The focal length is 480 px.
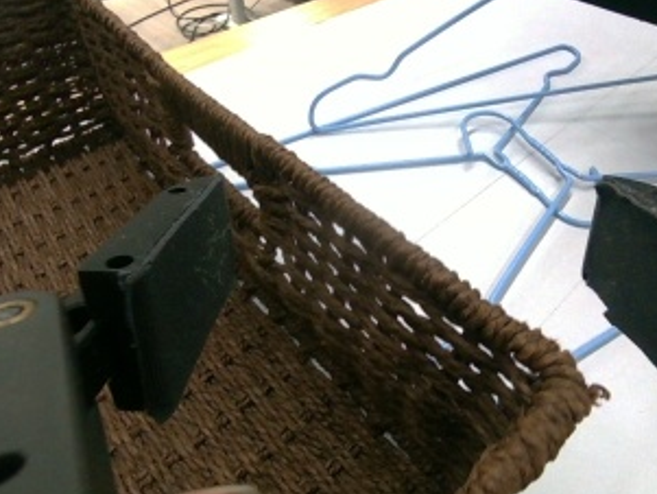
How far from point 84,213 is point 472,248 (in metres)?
0.257

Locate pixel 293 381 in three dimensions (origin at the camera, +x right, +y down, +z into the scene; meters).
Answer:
(-0.017, 0.068, 0.242)

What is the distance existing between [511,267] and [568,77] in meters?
0.260

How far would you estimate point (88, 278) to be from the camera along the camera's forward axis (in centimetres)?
7.2

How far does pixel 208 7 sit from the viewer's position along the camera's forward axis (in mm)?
2156

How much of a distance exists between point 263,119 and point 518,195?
0.711 ft

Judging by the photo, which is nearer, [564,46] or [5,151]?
[5,151]

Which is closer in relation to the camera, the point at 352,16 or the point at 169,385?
the point at 169,385

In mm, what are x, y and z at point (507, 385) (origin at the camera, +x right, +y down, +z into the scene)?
(51, 39, 130)

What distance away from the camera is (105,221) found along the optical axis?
1.068 ft

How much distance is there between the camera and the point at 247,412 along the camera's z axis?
23.3 cm

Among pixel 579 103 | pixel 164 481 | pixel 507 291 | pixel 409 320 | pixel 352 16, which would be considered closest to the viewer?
pixel 409 320

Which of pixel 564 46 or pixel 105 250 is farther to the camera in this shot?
pixel 564 46

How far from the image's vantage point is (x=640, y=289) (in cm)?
8.1

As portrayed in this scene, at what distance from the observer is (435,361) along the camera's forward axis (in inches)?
6.08

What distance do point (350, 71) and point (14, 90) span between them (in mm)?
266

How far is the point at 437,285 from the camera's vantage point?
0.440ft

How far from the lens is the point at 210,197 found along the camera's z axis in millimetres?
96

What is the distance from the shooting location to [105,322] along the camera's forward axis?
7.4 cm

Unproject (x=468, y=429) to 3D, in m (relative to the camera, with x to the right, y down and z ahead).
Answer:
(0.047, 0.061, 0.154)

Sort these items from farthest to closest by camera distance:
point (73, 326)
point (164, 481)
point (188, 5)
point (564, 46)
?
1. point (188, 5)
2. point (564, 46)
3. point (164, 481)
4. point (73, 326)

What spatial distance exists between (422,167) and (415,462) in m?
0.215

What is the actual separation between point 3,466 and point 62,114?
0.377 meters
